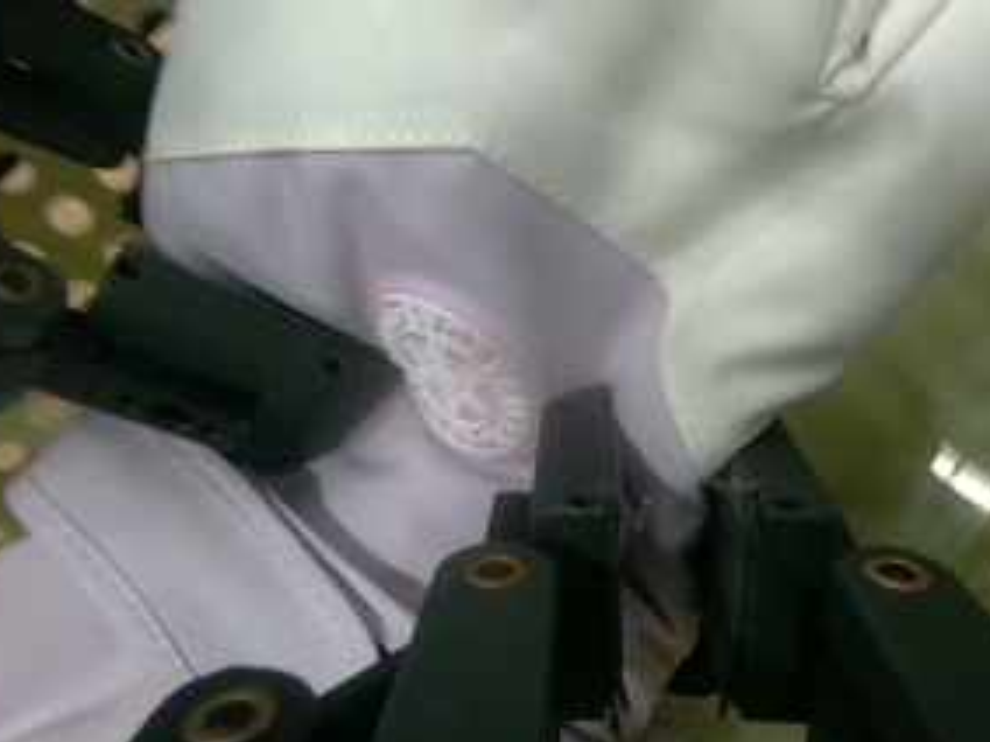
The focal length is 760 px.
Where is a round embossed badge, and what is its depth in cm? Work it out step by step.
Position in the image: (453, 372)
Edges: (409, 295), (505, 450)
Apparent size = sqrt((505 - 409)**2 + (450 - 295)**2) = 182 px
Real size ~ 2.2 cm
Depth = focal length * real size / apparent size = 760 * 2.2 / 182 = 9.2 cm
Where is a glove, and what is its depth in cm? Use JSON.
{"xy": [536, 225], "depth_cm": 8.0}
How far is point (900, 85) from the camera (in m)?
0.07
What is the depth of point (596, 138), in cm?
7.9
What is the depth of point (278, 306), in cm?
9.3
